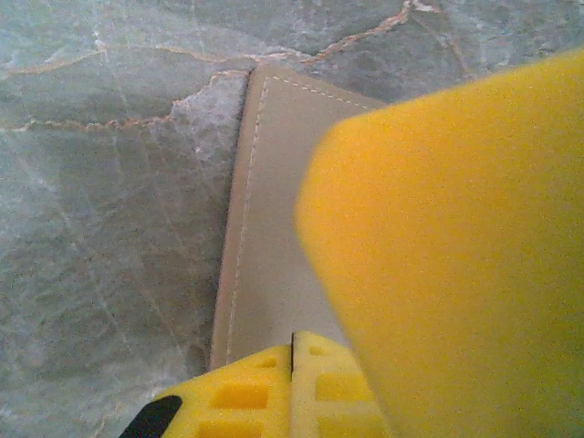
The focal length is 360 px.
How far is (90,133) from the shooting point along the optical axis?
0.273 ft

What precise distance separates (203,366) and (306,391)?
5.5 cm

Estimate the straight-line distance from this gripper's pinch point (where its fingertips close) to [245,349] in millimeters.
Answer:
17

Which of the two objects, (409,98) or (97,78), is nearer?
(97,78)

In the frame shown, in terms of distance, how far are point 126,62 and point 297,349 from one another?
7.8 cm

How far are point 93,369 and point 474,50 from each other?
0.511 ft

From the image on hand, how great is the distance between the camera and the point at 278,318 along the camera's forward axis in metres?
0.10

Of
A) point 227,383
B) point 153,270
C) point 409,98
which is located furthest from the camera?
point 409,98

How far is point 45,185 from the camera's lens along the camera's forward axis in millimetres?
82

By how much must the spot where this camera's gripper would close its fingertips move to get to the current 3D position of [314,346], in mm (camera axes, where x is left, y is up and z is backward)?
(-5, 5, 10)

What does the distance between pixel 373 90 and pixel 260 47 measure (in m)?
0.04

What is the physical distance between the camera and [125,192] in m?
0.09

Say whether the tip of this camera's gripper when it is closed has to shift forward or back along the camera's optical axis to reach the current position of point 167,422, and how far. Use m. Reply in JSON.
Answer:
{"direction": "back", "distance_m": 0.036}

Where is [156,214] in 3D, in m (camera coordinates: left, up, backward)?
(0.034, 0.001, -0.093)

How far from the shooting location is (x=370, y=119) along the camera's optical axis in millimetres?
40

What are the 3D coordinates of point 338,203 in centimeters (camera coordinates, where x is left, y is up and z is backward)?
(-0.6, 0.2, -4.2)

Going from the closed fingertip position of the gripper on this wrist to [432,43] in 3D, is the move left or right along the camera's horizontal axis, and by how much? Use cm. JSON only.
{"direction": "right", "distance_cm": 4.6}

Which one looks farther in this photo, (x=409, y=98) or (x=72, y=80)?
(x=409, y=98)

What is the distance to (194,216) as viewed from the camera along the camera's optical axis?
0.10m

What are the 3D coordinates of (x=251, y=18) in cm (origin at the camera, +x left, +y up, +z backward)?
(0.9, 5.2, -9.2)

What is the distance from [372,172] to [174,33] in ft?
0.24

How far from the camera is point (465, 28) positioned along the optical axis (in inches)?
4.76

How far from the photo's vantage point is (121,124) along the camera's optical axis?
0.280ft

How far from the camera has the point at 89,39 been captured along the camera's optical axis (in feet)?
0.26

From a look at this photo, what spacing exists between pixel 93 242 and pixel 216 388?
0.05 meters

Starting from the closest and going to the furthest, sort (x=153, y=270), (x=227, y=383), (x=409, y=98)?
(x=227, y=383) → (x=153, y=270) → (x=409, y=98)
